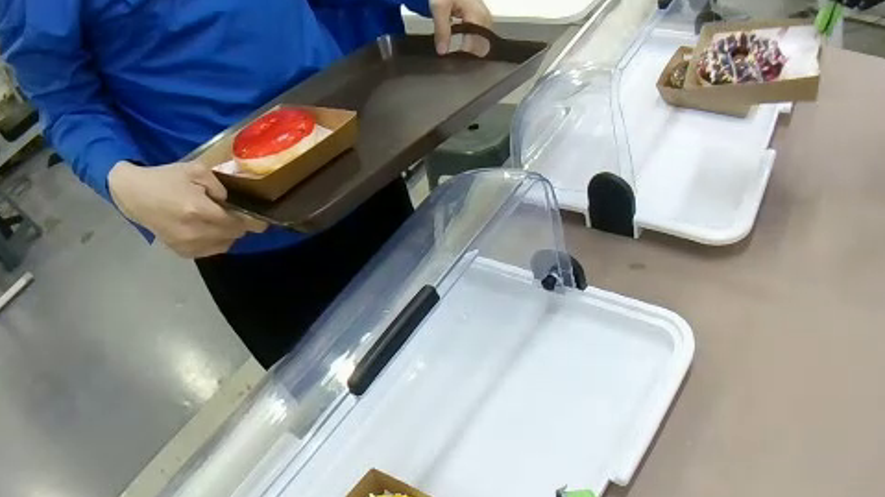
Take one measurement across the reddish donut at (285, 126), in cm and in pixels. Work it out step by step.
Actual size ≈ 8.5 cm
Edges: (233, 149), (312, 117)
Size in the image = √((312 − 233)² + (149 − 117)²) = 85 px
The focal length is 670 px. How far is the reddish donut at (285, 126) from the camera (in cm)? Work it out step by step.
Distance = focal length × actual size / size in the image = 670 × 8.5 / 85 = 67.0 cm
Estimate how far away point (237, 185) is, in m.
0.62
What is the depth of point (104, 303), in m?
2.67
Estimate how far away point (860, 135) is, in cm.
65.4
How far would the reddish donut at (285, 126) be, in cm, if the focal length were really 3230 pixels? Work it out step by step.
Distance = focal length × actual size / size in the image = 3230 × 8.5 / 85 = 323.0 cm
